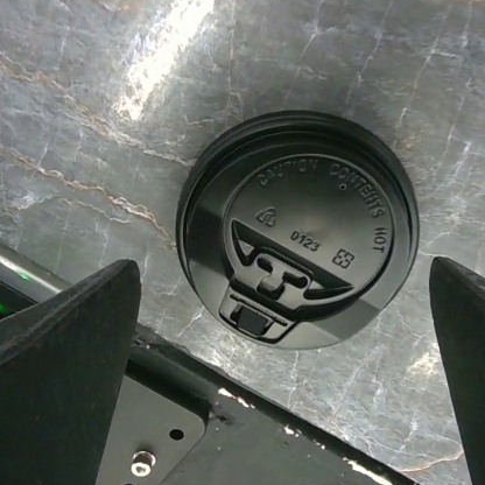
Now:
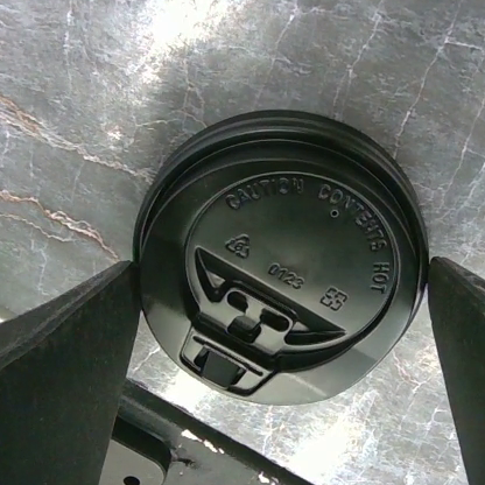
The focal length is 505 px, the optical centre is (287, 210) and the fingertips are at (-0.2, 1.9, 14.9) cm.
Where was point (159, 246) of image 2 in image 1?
[204, 220]
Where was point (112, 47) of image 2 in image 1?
[171, 61]
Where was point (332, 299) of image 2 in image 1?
[342, 258]
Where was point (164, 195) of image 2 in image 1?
[205, 179]
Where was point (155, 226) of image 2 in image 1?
[200, 205]
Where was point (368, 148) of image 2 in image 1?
[371, 138]
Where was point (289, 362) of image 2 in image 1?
[308, 313]
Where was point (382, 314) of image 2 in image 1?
[383, 269]
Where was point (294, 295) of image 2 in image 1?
[311, 256]
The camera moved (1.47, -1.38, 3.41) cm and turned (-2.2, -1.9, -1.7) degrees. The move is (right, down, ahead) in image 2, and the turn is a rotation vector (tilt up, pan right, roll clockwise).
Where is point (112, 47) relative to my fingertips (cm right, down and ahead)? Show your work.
Same point in image 1: (171, 61)
Lens distortion: small
With the camera's turn undone = (171, 61) rotated by (2.2, 1.9, 1.7) degrees = (192, 38)
Parallax in x = 192 - 112 = 80 px
Pixels from centre = 192 - 287 = -95 px
Depth = (focal length * move right - pixels from centre * move ahead) / parallax = (505 * 1.47 - (-95) * 3.41) / 80 = (742.35 - (-323.95)) / 80 = 1066.3 / 80 = 13.3 cm
Right of the camera = (x - centre x) * depth / focal length = (112 - 287) * 13.3 / 505 = -4.6 cm
Down from the camera = (y - centre y) * depth / focal length = (47 - 210) * 13.3 / 505 = -4.3 cm
From the fingertips = (right, down, depth) - fingertips = (-4.6, -4.3, 13.3) - (-0.2, 1.9, 14.9) = (-4.4, -6.2, -1.6) cm
If I closed now, would that point be between the fingertips? no
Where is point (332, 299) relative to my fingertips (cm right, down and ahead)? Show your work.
Same point in image 1: (342, 258)
Lens distortion: small
With the camera's turn undone = (342, 258) rotated by (2.2, 1.9, 1.7) degrees = (358, 241)
Parallax in y = 241 - 299 = -58 px
Pixels from centre = 241 - 210 = 31 px
Depth = (focal length * move down - pixels from centre * move ahead) / parallax = (505 * (-1.38) - 31 * 3.41) / (-58) = (-696.9 - 105.71) / (-58) = -802.61 / (-58) = 13.8 cm
Right of the camera = (x - centre x) * depth / focal length = (332 - 287) * 13.8 / 505 = 1.2 cm
Down from the camera = (y - centre y) * depth / focal length = (299 - 210) * 13.8 / 505 = 2.4 cm
From the fingertips = (right, down, depth) - fingertips = (1.2, 2.4, 13.8) - (-0.2, 1.9, 14.9) = (1.4, 0.5, -1.1) cm
If I closed now, would that point be between the fingertips? yes
